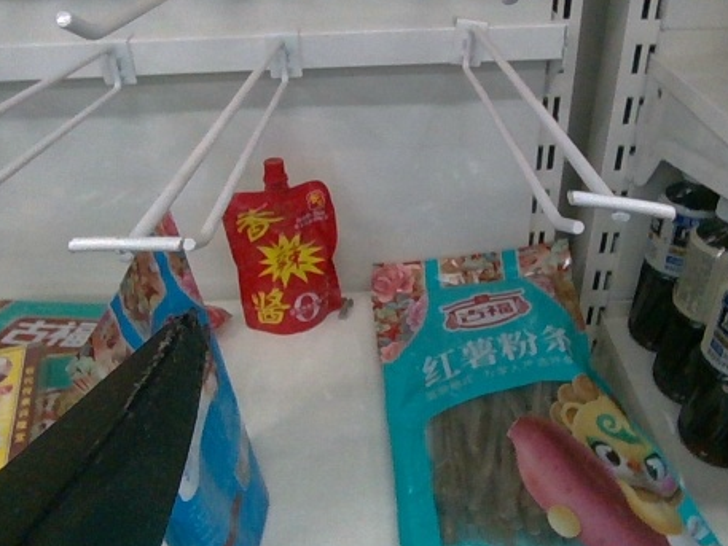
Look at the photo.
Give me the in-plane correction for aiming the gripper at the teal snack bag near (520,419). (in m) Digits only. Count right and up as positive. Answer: [+0.074, -0.297]
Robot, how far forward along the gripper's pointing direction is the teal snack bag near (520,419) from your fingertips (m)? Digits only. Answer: 0.234
